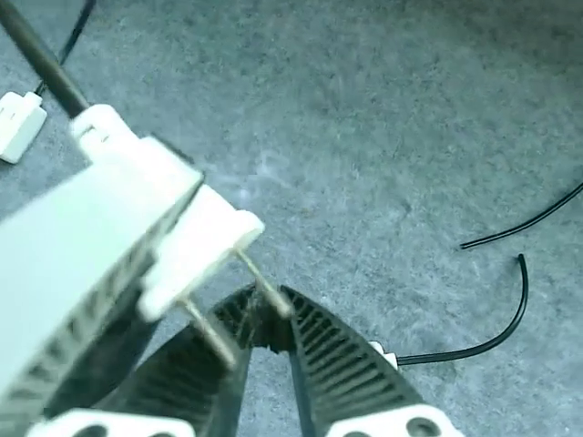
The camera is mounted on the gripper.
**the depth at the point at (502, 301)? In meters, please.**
0.272 meters

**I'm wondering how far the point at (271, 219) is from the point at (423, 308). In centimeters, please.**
12.0 centimeters

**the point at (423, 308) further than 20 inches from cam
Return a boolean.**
false

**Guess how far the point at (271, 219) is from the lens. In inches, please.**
11.6 inches

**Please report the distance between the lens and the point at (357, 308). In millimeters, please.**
279 millimeters

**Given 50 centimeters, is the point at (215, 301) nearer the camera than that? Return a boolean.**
true

